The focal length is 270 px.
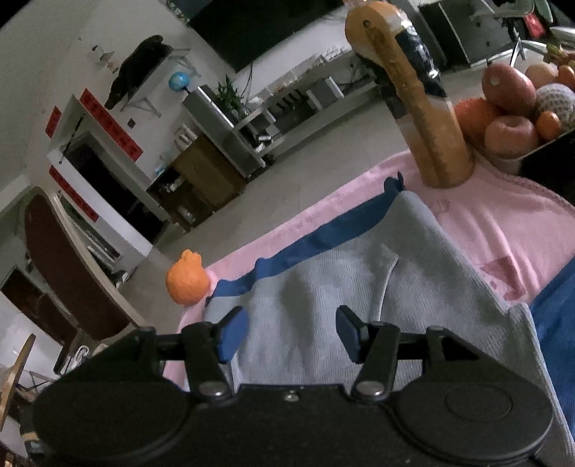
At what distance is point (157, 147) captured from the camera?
2.27m

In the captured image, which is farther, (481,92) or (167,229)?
(167,229)

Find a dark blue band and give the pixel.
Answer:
[316,236]

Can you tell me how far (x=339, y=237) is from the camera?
0.38m

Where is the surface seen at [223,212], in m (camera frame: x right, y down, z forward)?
(-0.600, -0.310, 2.218)

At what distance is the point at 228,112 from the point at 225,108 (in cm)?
4.9

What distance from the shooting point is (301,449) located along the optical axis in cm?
3.8

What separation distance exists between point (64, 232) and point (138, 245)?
10.684ft

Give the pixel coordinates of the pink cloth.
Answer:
(503, 229)

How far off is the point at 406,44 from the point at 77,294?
818 mm

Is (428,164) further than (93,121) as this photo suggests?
No

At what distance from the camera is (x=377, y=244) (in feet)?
1.04

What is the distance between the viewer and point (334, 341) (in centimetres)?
26.6

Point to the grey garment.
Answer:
(359,287)

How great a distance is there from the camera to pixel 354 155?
4.799ft

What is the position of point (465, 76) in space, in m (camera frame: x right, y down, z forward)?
(1.190, -1.192, 1.261)

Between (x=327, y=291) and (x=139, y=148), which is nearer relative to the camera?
(x=327, y=291)

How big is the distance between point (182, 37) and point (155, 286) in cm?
230.4

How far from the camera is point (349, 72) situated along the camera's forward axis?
1.76 m

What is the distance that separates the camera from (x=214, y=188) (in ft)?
7.23
